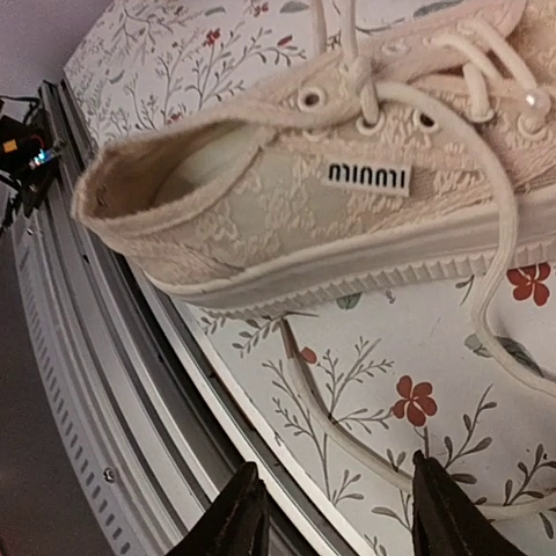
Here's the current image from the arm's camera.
> Is the sneaker at pixel (425, 174) less than 3.6 cm from the gripper's fingertips? Write 1 for yes and 0 for no.
0
